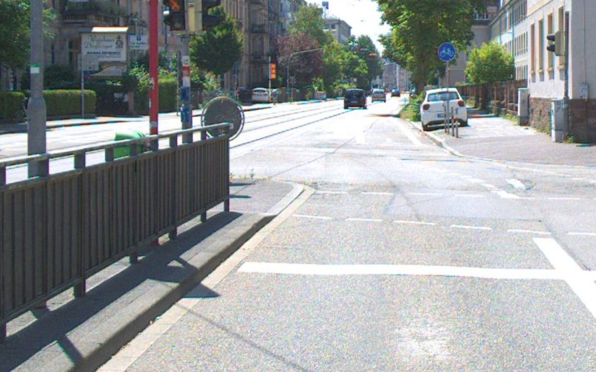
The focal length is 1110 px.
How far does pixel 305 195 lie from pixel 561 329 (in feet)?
30.6

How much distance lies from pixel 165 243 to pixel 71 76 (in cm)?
5792

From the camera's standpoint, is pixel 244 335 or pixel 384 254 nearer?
pixel 244 335

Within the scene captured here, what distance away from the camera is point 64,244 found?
740cm

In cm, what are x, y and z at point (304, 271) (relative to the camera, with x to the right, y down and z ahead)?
(6, 70, 971)

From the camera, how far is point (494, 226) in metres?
13.0

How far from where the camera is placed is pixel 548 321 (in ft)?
24.7

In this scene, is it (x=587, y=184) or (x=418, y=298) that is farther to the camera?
(x=587, y=184)

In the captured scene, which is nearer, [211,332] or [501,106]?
[211,332]

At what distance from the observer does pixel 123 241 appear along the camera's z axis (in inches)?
347

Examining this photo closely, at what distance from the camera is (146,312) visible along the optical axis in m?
7.47

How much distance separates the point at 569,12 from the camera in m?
28.2

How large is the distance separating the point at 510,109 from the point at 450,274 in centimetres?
3975

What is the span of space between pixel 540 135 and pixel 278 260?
2342 cm

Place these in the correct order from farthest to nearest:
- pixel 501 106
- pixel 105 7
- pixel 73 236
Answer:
pixel 105 7
pixel 501 106
pixel 73 236

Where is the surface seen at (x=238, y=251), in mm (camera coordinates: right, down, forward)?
(-555, 590, 10816)

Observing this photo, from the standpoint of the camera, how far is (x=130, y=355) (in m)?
6.68

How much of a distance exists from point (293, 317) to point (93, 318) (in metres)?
1.37

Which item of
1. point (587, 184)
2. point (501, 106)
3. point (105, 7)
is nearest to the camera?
point (587, 184)

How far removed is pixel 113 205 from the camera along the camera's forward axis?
8488mm

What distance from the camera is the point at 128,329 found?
6948mm

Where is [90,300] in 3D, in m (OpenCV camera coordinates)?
(-1.39, 0.73, 7.78)

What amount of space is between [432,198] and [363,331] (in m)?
8.98
